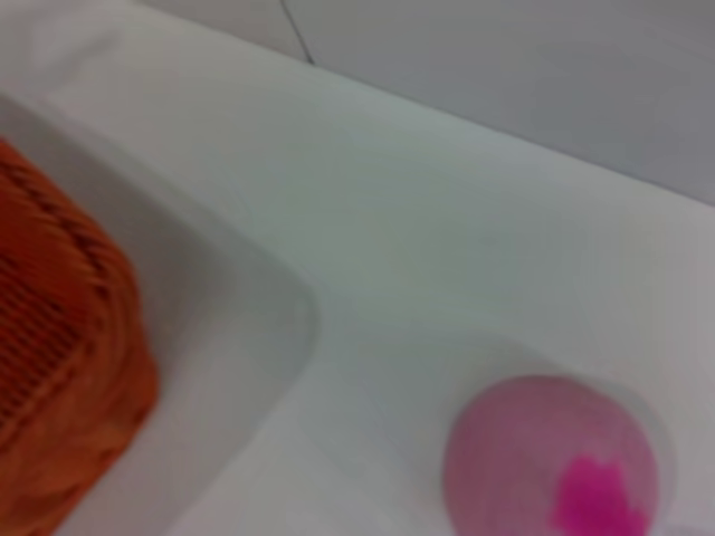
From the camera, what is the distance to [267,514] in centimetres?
28.3

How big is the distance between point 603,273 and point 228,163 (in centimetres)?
19.8

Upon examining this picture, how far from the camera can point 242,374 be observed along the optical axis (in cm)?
31.2

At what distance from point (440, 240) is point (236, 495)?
0.14 m

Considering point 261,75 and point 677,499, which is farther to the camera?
point 261,75

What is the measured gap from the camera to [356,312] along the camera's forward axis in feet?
1.02

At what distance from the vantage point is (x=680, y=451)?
0.852 ft

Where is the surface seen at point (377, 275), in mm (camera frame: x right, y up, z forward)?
(6, -3, 318)

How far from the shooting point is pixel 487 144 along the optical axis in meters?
0.33

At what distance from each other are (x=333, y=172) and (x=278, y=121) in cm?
4.9

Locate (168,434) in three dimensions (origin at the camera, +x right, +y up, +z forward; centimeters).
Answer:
(-8.9, -7.5, 30.8)

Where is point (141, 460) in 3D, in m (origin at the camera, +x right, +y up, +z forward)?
(-0.100, -0.086, 0.305)

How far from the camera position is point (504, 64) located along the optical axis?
10.91 inches

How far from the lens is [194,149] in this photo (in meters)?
0.37

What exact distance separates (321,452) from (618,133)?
0.18 metres

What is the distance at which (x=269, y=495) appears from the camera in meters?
0.29

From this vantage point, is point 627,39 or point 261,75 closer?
point 627,39

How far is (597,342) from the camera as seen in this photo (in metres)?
0.28

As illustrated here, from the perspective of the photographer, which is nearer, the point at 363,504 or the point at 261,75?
the point at 363,504

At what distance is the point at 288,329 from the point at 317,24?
0.477ft

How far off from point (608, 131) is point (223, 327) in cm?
19.4
